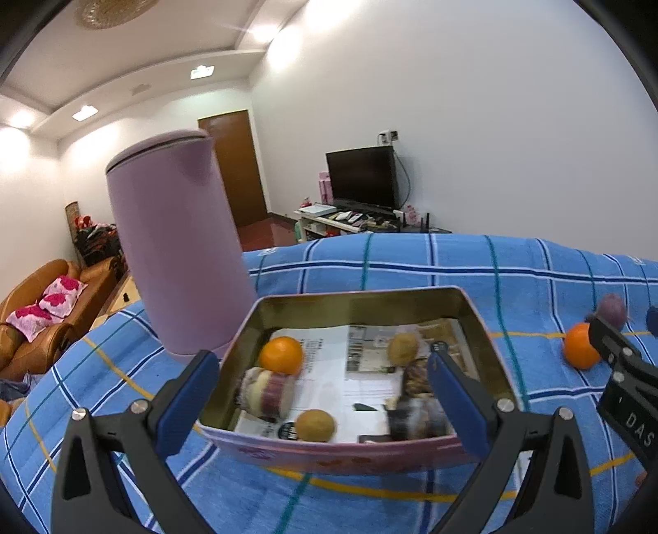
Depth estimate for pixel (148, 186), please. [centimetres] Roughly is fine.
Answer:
17 centimeters.
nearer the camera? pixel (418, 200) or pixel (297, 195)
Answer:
Pixel (418, 200).
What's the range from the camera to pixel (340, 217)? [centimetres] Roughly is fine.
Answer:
194 centimeters.
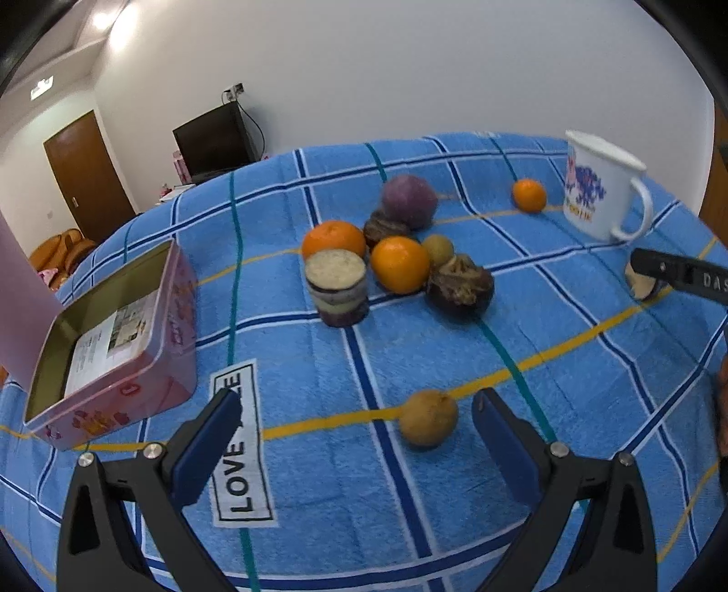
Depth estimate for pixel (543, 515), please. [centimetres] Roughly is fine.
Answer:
4 centimeters.
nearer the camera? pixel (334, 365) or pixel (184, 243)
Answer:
Pixel (334, 365).
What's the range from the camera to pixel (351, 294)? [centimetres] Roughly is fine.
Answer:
16 centimeters.
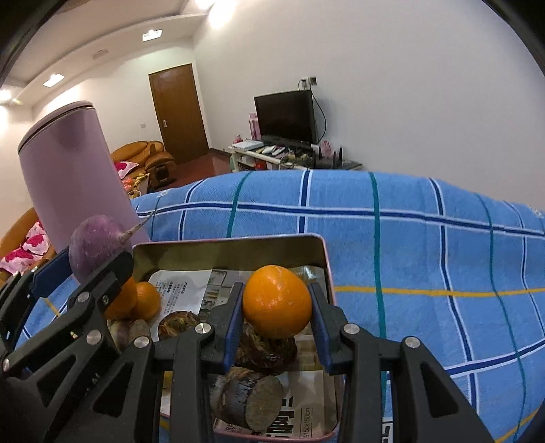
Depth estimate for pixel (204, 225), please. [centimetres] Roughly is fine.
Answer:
24 centimeters.
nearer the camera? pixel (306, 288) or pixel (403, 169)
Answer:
Pixel (306, 288).
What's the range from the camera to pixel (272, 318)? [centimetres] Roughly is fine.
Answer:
9 centimeters.
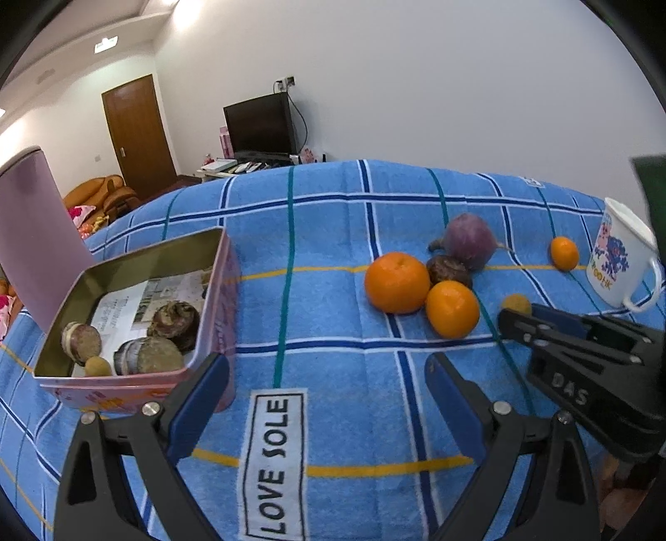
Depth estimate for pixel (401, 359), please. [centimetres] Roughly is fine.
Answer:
15 centimeters.
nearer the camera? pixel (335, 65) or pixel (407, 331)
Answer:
Pixel (407, 331).
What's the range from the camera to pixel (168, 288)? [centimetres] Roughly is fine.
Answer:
23 centimeters.
